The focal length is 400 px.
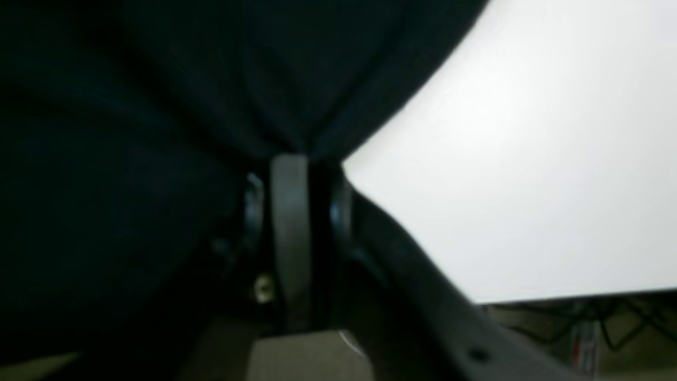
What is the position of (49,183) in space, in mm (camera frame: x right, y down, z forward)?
(-86, -2, 114)

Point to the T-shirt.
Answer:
[62, 135]

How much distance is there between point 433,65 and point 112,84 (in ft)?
0.300

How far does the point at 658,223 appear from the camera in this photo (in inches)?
5.33

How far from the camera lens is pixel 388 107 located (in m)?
0.111

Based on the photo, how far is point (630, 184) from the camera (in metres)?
0.132

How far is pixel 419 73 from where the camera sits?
11.1cm

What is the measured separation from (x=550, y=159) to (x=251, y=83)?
9.1cm

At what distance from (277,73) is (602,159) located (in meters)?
0.102

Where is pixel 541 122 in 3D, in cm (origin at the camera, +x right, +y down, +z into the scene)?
(5.9, -2.0, 12.4)

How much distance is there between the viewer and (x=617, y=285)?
134 millimetres

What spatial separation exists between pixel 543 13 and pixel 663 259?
0.089 m

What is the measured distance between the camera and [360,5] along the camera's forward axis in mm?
116

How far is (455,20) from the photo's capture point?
0.113 metres

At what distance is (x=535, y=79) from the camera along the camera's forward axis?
0.401 feet
